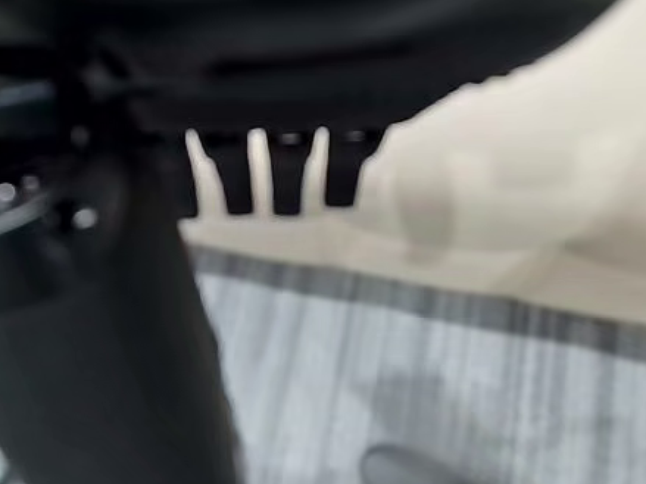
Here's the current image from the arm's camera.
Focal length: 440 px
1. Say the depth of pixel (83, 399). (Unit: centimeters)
6.6
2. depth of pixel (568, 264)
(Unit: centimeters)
32.5
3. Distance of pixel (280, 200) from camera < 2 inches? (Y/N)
N
